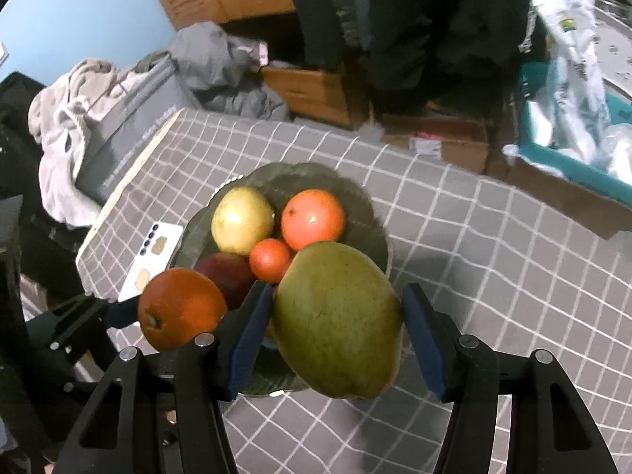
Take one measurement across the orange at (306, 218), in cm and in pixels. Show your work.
True span ~ 6.3 cm
Edge pixels: (281, 226), (342, 209)
Apparent span = sqrt((342 - 281)**2 + (226 - 209)**2) = 63 px
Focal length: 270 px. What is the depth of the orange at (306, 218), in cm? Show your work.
Depth = focal length * true span / apparent span = 270 * 6.3 / 63 = 27.0 cm
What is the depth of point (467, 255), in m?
0.232
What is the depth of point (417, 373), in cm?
19.2
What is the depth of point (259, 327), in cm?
9.5
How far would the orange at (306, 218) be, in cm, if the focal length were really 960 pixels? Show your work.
Depth = focal length * true span / apparent span = 960 * 6.3 / 63 = 96.0 cm
